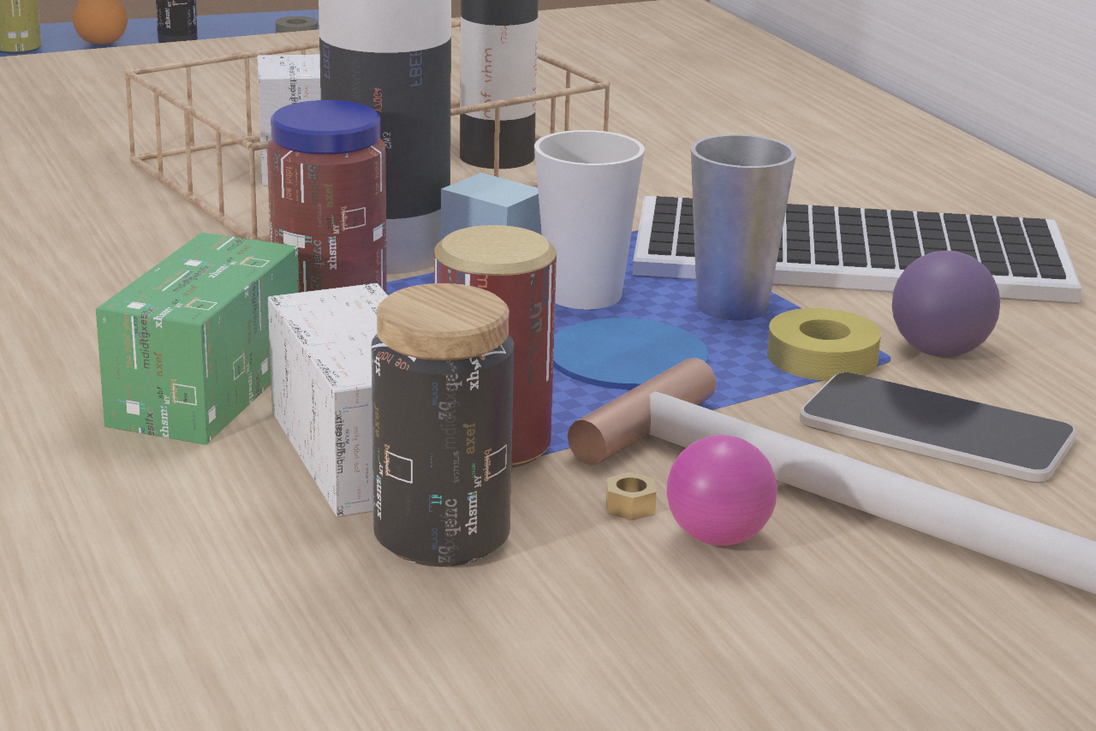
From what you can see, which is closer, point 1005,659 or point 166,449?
point 1005,659

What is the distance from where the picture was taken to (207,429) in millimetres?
1107

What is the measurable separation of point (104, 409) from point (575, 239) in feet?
1.078

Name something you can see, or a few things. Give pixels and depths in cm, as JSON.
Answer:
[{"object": "phone", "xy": [940, 426], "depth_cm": 113.6}, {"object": "ball", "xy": [722, 490], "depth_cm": 98.8}]

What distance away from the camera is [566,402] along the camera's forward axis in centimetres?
117.1

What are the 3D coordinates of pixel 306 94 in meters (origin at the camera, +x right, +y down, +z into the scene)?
(-0.180, -0.203, 1.478)

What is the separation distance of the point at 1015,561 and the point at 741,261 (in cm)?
33.7

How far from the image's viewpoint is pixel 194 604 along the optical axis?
0.956 metres

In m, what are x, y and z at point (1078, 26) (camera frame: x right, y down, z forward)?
(0.415, -0.265, 1.547)

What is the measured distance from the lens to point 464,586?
977 mm

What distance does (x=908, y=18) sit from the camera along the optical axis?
1759mm

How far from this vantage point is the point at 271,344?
1127 mm

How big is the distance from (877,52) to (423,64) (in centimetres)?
65.0

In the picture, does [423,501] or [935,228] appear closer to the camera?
[423,501]

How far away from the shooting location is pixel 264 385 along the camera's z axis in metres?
1.172

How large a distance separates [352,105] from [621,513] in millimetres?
356

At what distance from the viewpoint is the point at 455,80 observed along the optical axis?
5.817ft

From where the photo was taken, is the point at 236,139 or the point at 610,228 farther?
the point at 236,139
